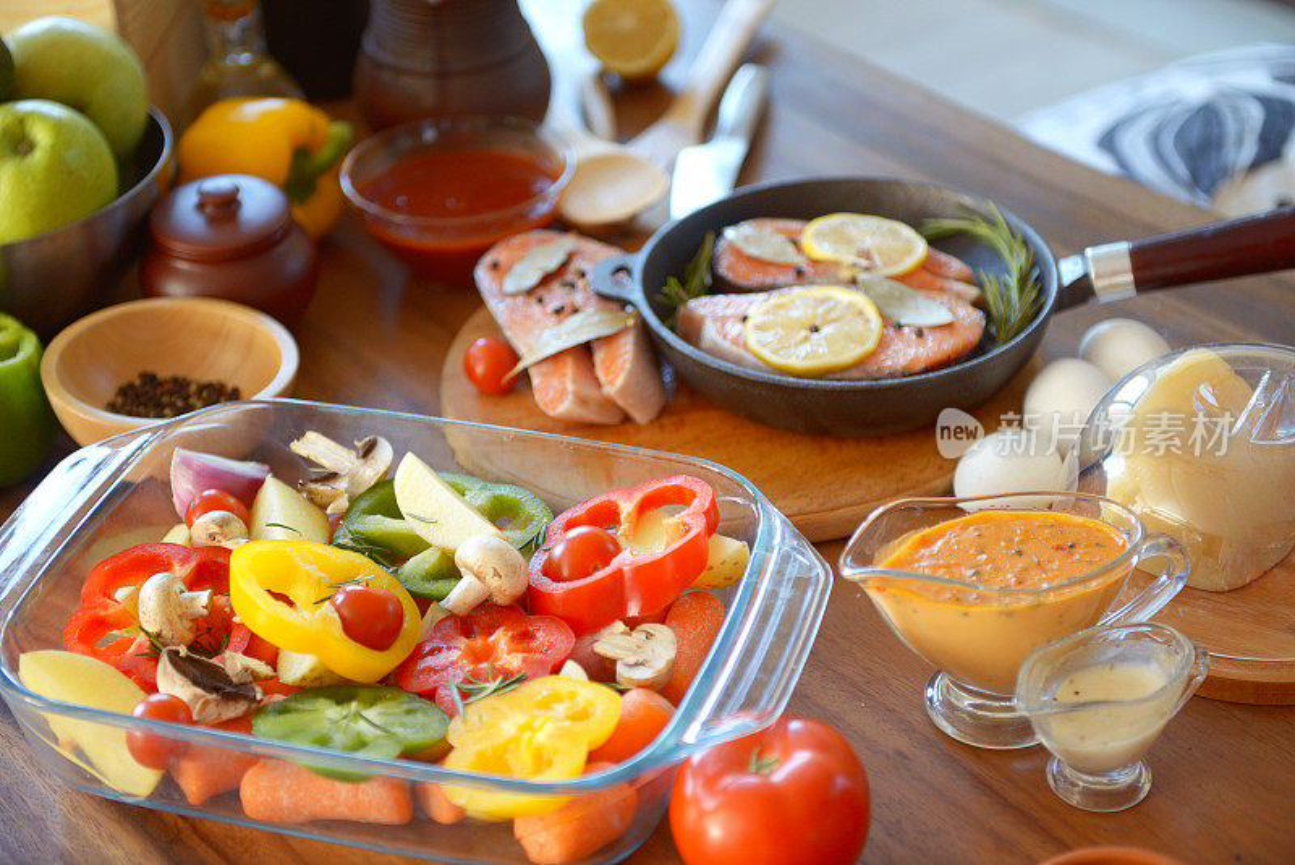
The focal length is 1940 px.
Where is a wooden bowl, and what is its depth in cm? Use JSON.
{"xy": [161, 353], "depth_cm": 106.8}
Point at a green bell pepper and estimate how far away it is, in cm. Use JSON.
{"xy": [415, 553], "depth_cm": 88.1}
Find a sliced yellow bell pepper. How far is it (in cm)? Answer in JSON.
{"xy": [313, 603], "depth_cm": 81.7}
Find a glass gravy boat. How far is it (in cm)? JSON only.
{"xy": [999, 616], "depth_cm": 78.6}
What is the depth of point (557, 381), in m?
1.039
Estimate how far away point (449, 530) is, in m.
0.870
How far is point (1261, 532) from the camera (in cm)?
88.3
